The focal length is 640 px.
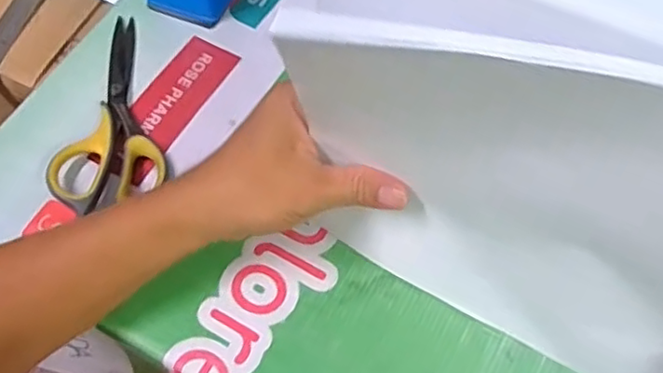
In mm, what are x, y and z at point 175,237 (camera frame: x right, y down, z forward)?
(-84, 27, 340)

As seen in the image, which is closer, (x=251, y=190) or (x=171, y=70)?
(x=251, y=190)

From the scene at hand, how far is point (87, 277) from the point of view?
328 millimetres

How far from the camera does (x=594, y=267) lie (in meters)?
0.344

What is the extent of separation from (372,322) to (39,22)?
0.546m

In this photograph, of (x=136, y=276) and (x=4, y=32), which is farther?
(x=4, y=32)

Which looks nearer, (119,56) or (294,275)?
(294,275)

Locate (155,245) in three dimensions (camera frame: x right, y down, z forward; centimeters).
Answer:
(-9.5, 3.2, 34.0)

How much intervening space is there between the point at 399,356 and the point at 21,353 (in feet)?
0.688

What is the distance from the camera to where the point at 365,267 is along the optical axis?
1.315 ft

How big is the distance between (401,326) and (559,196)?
119 millimetres

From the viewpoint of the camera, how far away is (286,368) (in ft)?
1.207

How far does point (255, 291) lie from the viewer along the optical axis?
1.277ft

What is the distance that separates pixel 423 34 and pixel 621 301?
0.208 metres

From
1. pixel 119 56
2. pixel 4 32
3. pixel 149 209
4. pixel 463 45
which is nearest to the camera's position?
pixel 463 45

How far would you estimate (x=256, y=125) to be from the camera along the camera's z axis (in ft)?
1.162

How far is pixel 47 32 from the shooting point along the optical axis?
72.4cm

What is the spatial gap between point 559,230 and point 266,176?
0.156 m

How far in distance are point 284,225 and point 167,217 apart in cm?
6.2

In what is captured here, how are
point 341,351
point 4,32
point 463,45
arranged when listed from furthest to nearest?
point 4,32 > point 341,351 > point 463,45

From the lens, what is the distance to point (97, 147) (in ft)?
1.390

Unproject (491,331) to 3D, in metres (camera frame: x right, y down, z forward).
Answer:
(0.095, 0.087, 0.386)

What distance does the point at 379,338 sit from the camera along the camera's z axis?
0.380m
